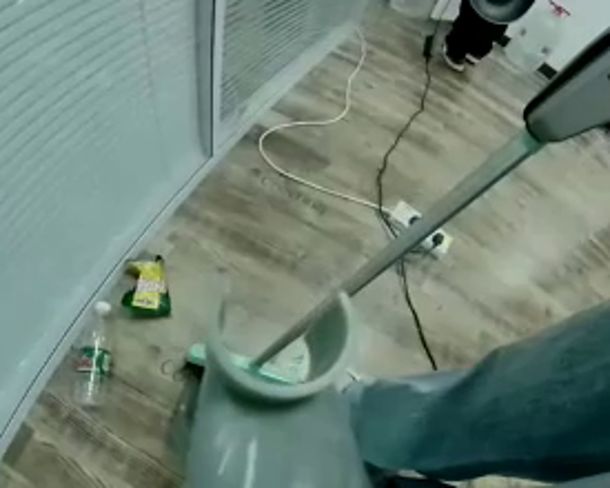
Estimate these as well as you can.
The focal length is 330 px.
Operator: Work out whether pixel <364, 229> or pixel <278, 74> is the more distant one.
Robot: pixel <278, 74>
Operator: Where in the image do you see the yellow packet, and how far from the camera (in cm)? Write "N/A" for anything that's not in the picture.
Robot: <143, 289>, 70.5 cm
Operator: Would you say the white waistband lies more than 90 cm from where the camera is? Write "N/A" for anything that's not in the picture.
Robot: N/A
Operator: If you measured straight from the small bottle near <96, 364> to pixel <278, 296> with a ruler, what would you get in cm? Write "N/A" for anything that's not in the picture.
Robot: 44.2
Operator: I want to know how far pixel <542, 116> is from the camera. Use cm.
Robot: 20.1
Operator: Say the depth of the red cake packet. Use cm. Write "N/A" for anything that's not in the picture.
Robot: N/A
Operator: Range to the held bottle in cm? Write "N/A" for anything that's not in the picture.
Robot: N/A
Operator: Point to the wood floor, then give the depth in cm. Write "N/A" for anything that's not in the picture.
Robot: <218, 222>, 88.0 cm
